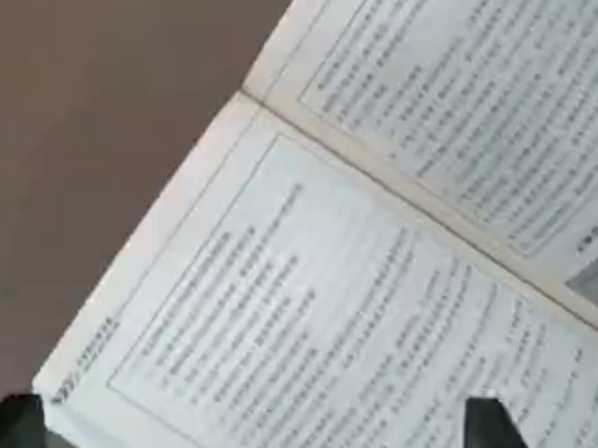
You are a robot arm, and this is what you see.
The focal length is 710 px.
left or right for the book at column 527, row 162
Reply in plain English. Answer: With the gripper as reference, the book sits to the right.
In the wrist camera's image, what's the vertical gap between the book and the gripper's pointing direction? Reply in plain English. Answer: Aligning the fingers with the book, as seen in the wrist camera, takes a vertical move of 4 cm up.
Work out how far the book is from the camera's viewpoint. Reply in plain English. Answer: The camera sees the book at a depth of 29 cm.
